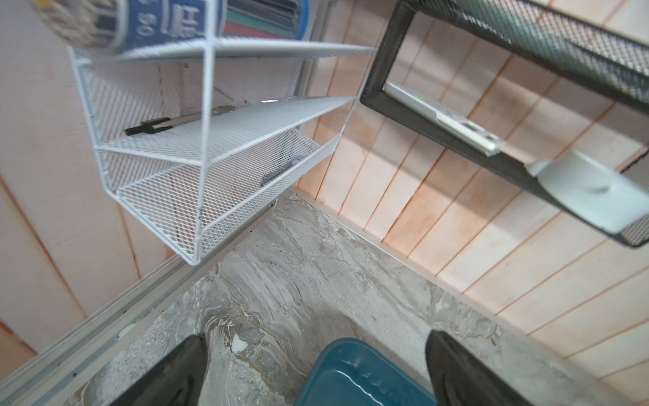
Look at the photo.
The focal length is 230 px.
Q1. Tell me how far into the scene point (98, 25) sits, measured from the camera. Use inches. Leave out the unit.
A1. 4.3

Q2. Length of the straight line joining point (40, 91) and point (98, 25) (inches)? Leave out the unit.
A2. 4.5

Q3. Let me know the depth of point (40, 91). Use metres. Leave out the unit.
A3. 0.165

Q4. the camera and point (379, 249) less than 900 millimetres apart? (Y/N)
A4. Y

